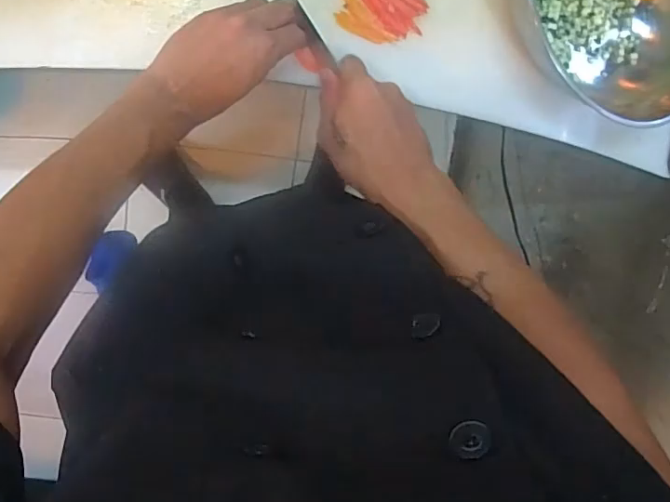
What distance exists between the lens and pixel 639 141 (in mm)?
633

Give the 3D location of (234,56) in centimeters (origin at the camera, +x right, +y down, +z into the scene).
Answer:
(-7.2, -15.3, 42.5)

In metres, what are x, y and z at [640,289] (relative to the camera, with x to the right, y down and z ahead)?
(0.467, 0.040, 0.782)

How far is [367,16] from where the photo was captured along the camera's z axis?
522 millimetres

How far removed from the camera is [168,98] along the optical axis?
0.416 meters

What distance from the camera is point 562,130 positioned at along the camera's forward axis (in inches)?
24.24

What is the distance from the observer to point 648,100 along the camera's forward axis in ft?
2.034

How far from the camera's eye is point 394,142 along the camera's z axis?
0.459 m

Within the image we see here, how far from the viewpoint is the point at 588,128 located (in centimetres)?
62.2

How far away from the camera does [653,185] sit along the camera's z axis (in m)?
0.776

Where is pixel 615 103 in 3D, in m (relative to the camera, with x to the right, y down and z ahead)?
(0.341, -0.186, 0.619)

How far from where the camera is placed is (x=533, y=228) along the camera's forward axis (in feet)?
3.539
